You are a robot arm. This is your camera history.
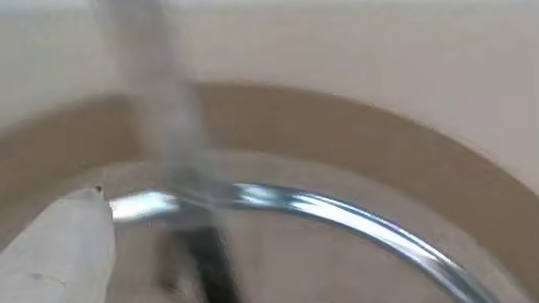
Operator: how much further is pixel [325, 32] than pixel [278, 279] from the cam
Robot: 4.9 centimetres
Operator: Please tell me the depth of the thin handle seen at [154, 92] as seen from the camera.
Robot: 25.5 centimetres
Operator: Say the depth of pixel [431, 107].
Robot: 26.3 centimetres
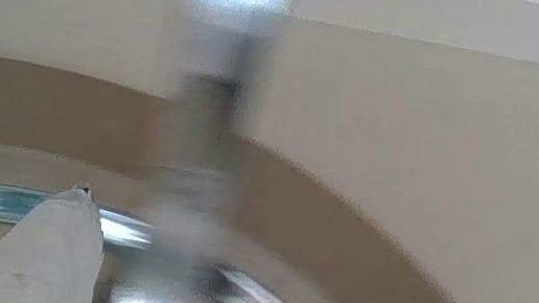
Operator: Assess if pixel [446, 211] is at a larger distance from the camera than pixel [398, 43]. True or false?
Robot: false
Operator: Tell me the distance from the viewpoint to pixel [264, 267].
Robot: 17.9 centimetres
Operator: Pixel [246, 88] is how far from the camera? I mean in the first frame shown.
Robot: 25.8 centimetres
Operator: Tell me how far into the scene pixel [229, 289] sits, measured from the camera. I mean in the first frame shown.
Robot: 22.3 centimetres
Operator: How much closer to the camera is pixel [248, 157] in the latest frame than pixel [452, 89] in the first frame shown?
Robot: 6.6 centimetres
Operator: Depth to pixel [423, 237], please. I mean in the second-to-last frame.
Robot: 23.3 centimetres
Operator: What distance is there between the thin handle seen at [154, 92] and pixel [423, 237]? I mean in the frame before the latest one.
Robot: 11.0 centimetres
